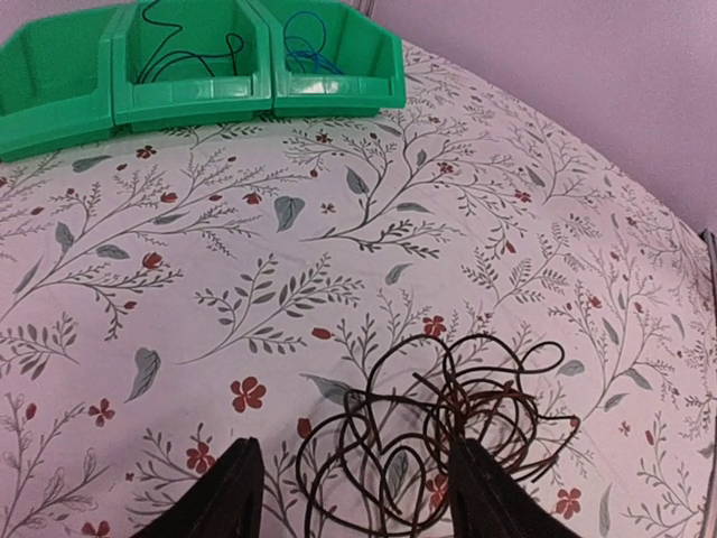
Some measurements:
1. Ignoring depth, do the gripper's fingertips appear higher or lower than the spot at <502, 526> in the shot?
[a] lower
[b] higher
[b] higher
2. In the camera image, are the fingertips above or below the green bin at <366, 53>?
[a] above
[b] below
[b] below
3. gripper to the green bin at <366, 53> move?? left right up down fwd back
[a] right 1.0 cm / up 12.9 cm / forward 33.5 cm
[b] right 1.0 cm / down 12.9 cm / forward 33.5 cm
[a] right 1.0 cm / up 12.9 cm / forward 33.5 cm
